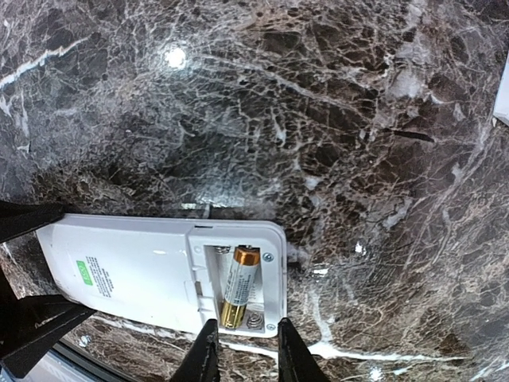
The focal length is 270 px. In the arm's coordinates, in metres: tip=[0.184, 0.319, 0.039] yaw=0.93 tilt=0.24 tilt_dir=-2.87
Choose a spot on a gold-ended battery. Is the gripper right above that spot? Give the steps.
Gold-ended battery: at (242, 270)
Going straight down, the gripper lands at: (256, 299)
Offset right in the image ~ -0.004 m
Offset up in the image ~ 0.019 m
Image right, in the arm's axes = (cos(yaw), sin(yaw)) = (cos(0.93), sin(0.93)) = (0.598, 0.802)
Image up, in the arm's axes = (-sin(yaw), cos(yaw)) = (-0.802, 0.598)
Move = offset right * image right + offset up * image up = -0.004 * (0.598, 0.802) + 0.019 * (-0.802, 0.598) = (-0.018, 0.008) m
Target = tip + move = (0.184, 0.319) + (-0.018, 0.008) = (0.166, 0.327) m
Length of the move = sqrt((-0.018)**2 + 0.008**2) = 0.01970 m
Lined up (within 0.02 m)? 0.01970 < 0.02, so yes
